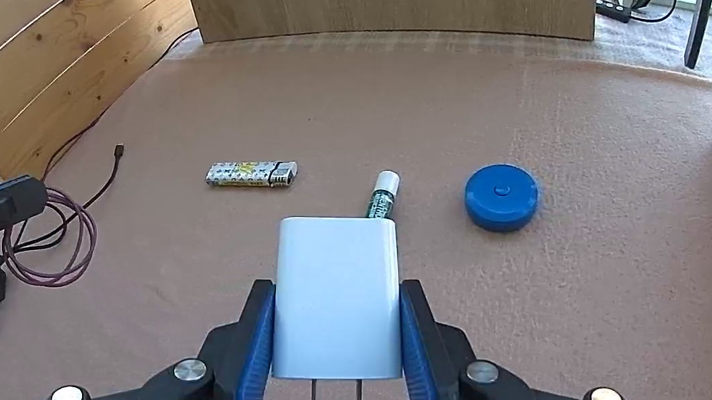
Suppose each object is pasted where the other one was. Is the white charger now to the left or right of the blue round disc? Right
Sweeping the blue round disc closer to the white charger: fingers go on which side of the blue round disc, right or left, in the camera view? Right
Suppose you skip the blue round disc except when it is farther from the camera than the white charger. Do you skip the blue round disc? No
